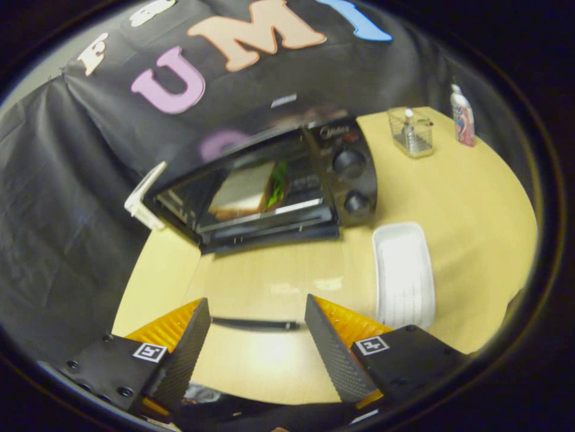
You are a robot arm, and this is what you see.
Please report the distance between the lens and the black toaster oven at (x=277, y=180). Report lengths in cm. 31
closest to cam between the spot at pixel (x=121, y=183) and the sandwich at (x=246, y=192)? sandwich at (x=246, y=192)
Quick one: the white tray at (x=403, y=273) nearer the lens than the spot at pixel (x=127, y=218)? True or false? True
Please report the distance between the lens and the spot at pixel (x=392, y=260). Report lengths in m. 0.24
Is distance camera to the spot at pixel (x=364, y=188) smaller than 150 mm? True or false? False
